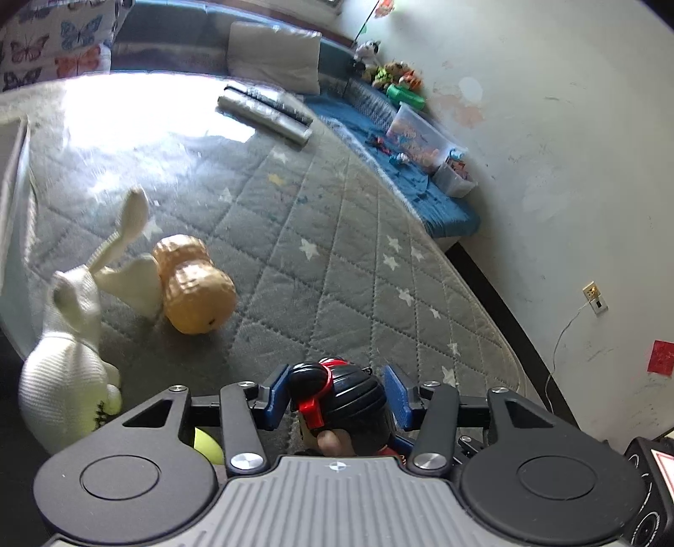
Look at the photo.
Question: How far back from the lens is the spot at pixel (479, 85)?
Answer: Somewhere near 1.447 meters.

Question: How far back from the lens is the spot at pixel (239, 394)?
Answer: Somewhere near 0.095 meters.

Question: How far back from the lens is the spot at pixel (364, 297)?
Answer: Somewhere near 0.285 meters.

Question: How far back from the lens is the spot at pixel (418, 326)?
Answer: Somewhere near 0.300 meters.

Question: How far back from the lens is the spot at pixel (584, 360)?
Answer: Somewhere near 1.395 meters.

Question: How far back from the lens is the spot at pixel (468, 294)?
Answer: Somewhere near 0.397 meters.

